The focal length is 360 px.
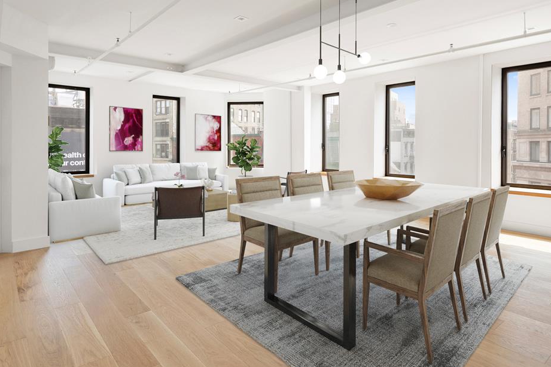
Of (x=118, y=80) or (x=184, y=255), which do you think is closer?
(x=184, y=255)

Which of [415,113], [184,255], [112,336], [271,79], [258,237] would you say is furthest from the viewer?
[271,79]

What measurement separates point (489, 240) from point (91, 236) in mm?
4591

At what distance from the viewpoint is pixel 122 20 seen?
14.4ft

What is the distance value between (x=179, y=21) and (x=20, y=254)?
3.26 m

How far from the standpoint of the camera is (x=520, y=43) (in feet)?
16.0

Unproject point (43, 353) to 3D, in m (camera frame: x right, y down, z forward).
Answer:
(-1.36, 1.00, 2.07)

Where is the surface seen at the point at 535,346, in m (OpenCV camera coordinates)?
(1.58, 0.99, 2.14)

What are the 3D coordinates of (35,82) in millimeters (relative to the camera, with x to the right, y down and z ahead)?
(-2758, -1157, 4124)

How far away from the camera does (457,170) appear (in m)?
5.79

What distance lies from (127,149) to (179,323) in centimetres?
634

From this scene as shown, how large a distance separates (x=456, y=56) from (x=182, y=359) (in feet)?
18.7

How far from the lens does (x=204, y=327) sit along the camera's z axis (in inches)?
93.4

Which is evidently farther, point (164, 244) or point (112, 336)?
point (164, 244)

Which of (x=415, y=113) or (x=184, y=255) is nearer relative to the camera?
(x=184, y=255)

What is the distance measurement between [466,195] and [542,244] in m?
2.05

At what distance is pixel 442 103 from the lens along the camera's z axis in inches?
233

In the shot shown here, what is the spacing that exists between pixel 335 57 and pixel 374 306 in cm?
430

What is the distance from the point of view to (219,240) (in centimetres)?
458

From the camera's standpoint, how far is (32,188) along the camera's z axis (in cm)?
416

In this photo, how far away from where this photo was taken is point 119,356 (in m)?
2.05

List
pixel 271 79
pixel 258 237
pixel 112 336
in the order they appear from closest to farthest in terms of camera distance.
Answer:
pixel 112 336 → pixel 258 237 → pixel 271 79

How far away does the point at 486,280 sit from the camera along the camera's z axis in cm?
300
